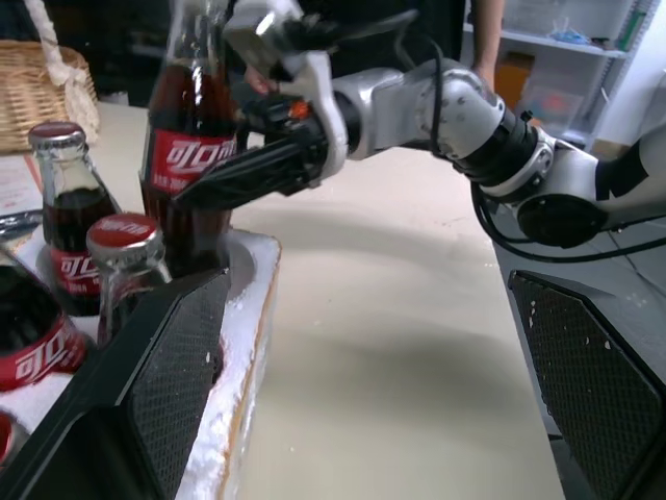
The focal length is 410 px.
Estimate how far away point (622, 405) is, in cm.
6.3
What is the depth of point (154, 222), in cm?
17.4
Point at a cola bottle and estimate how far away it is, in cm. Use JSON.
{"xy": [190, 138], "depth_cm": 21.1}
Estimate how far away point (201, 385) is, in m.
0.081
